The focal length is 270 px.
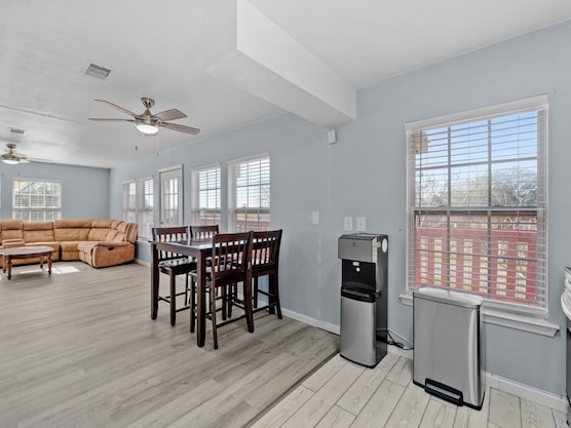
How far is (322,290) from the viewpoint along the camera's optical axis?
288 centimetres

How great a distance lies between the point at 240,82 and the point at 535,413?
9.17 ft

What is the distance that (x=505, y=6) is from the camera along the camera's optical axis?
1.54 metres

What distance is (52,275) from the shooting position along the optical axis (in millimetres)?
5256

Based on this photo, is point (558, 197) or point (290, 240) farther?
point (290, 240)

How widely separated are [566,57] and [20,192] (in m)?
9.75

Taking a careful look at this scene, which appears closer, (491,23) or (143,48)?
(491,23)

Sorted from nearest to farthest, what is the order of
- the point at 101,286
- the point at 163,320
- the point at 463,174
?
the point at 463,174, the point at 163,320, the point at 101,286

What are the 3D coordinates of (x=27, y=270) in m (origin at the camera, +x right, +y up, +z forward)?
(-5.12, -1.12, 5.61)

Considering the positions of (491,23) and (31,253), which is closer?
(491,23)

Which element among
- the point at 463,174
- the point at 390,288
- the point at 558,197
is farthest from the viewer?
the point at 390,288

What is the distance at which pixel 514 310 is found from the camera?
1.81 metres

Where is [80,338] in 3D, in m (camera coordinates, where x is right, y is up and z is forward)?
(-1.96, -1.19, 2.70)

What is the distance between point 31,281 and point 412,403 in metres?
5.97

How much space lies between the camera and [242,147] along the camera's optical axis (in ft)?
12.5

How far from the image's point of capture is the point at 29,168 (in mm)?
6923

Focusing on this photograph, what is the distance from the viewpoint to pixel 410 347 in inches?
88.9

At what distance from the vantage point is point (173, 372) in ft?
7.01

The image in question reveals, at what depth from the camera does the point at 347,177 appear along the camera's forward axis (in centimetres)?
264

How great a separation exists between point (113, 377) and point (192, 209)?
302 centimetres

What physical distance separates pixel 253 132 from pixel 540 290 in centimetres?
326

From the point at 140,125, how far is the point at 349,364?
2919mm

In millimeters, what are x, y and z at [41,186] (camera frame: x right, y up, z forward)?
(-6205, 710, 7177)
